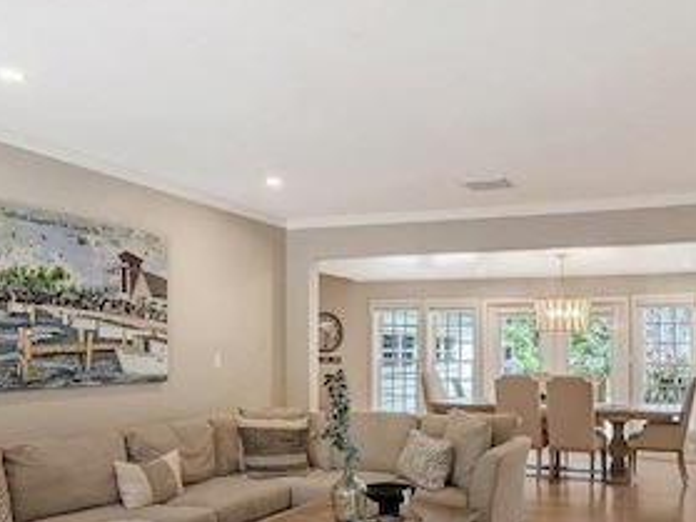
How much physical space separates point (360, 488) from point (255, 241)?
10.7 feet

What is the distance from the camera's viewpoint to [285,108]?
371cm

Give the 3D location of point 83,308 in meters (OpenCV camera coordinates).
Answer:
(-1.64, 0.30, 4.55)

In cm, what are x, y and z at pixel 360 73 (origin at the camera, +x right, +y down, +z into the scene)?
(5, -79, 324)

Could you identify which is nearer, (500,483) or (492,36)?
(492,36)

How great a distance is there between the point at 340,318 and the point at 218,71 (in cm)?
760

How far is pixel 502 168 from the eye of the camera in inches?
191

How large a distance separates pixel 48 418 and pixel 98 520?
925mm

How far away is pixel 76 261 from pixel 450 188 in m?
2.64

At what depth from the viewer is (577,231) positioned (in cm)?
583

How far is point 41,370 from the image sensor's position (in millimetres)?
4229

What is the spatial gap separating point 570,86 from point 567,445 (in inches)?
182

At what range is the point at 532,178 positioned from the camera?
508cm

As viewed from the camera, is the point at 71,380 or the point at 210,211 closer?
the point at 71,380

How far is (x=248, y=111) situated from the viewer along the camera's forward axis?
3757 millimetres

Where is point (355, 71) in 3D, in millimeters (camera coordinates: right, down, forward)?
(32, -793, 3210)

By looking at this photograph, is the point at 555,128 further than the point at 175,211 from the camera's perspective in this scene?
No

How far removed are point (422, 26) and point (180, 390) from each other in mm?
3534

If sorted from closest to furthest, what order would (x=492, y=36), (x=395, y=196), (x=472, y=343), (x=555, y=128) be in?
(x=492, y=36), (x=555, y=128), (x=395, y=196), (x=472, y=343)

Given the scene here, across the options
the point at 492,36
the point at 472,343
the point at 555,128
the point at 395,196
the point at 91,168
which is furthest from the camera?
the point at 472,343

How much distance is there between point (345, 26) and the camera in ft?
9.07

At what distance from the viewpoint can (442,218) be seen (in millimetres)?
6266

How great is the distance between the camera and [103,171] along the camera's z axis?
483 centimetres
